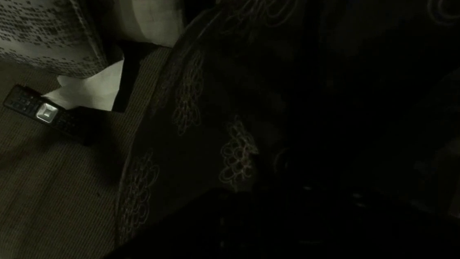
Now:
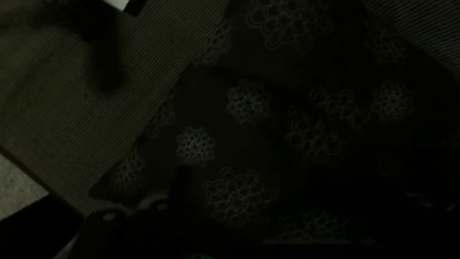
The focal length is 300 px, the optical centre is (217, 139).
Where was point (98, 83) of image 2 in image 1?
[106, 179]
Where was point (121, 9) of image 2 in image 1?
[109, 110]
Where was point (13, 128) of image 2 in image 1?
[40, 245]
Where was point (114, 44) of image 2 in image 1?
[111, 140]
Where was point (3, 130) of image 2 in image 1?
[32, 250]
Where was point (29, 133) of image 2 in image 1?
[55, 245]
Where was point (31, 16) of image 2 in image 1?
[38, 142]
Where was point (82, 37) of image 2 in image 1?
[83, 144]
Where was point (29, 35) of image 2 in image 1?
[39, 157]
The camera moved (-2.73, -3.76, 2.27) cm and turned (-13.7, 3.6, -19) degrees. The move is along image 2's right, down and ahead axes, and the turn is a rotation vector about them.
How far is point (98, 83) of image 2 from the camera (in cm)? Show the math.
Same point in image 1: (106, 179)
Lens distortion: small
Without the rotation = (106, 179) rotated by (13.7, -3.6, 19) degrees = (88, 65)
Disparity in y = 65 - 83 = -18 px
Pixels from centre = 65 - 139 = -74 px
Depth = (focal length * move down - pixels from centre * move ahead) / disparity = (300 * (-3.76) - (-74) * 2.27) / (-18) = (-1128 - (-167.98)) / (-18) = -960.02 / (-18) = 53.3 cm
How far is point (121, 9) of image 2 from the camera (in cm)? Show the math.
Same point in image 1: (109, 110)
Lens distortion: small
Without the rotation = (109, 110) rotated by (13.7, -3.6, 19) degrees = (109, -7)
Disparity in y = -7 - 9 = -16 px
Pixels from centre = -7 - 139 = -146 px
Depth = (focal length * move down - pixels from centre * move ahead) / disparity = (300 * (-3.76) - (-146) * 2.27) / (-16) = (-1128 - (-331.42)) / (-16) = -796.58 / (-16) = 49.8 cm
